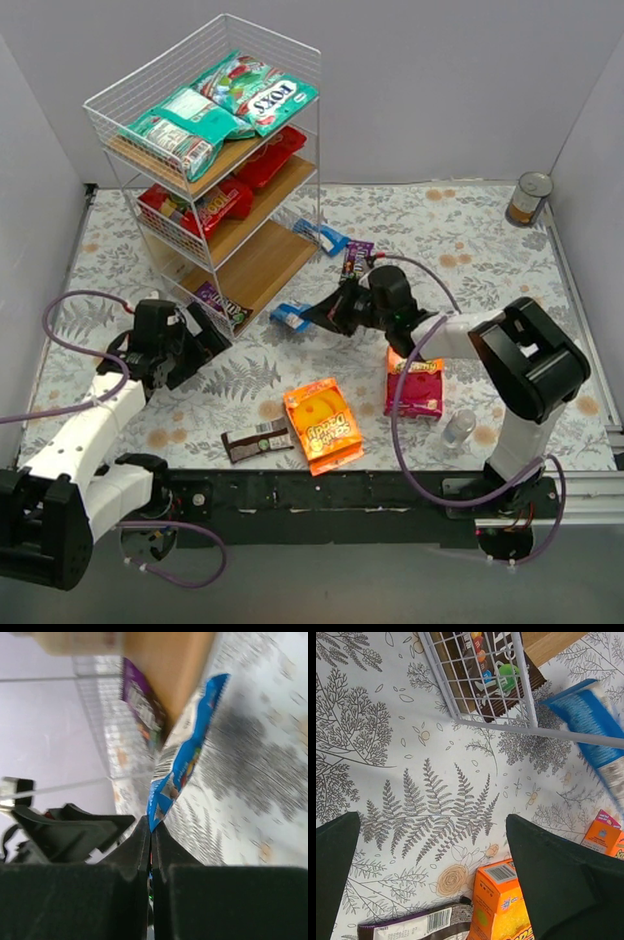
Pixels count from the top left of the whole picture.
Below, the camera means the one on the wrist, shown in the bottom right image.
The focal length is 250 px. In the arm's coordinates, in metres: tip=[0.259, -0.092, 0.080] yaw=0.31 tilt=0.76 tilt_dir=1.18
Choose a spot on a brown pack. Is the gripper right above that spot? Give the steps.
Brown pack: at (420, 927)
Spot straight below the gripper: (391, 789)
Error right in the image: about 0.019 m
Error up in the image: about -0.145 m
Image right, in the arm's axes = (cos(yaw), sin(yaw)) = (cos(0.31), sin(0.31)) = (0.952, 0.305)
Image up, in the arm's axes = (-sin(yaw), cos(yaw)) = (-0.305, 0.952)
Move = error right * image right + error up * image up = 0.019 * (0.952, 0.305) + (-0.145) * (-0.305, 0.952) = (0.062, -0.132) m
New position = tip + move = (0.259, -0.092) + (0.062, -0.132) = (0.321, -0.224) m
Distance to move = sqrt(0.062^2 + (-0.132)^2) = 0.146 m
Lined up (within 0.02 m)? 0.146 >= 0.02, so no
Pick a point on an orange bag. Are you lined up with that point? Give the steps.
Orange bag: at (503, 901)
Spot straight below the gripper: (391, 789)
Error right in the image: about 0.100 m
Error up in the image: about -0.128 m
Image right, in the arm's axes = (cos(yaw), sin(yaw)) = (cos(0.31), sin(0.31)) = (0.952, 0.305)
Image up, in the arm's axes = (-sin(yaw), cos(yaw)) = (-0.305, 0.952)
Move = error right * image right + error up * image up = 0.100 * (0.952, 0.305) + (-0.128) * (-0.305, 0.952) = (0.134, -0.091) m
New position = tip + move = (0.259, -0.092) + (0.134, -0.091) = (0.393, -0.183) m
Distance to move = sqrt(0.134^2 + (-0.091)^2) = 0.162 m
Lined up (within 0.02 m)? 0.162 >= 0.02, so no
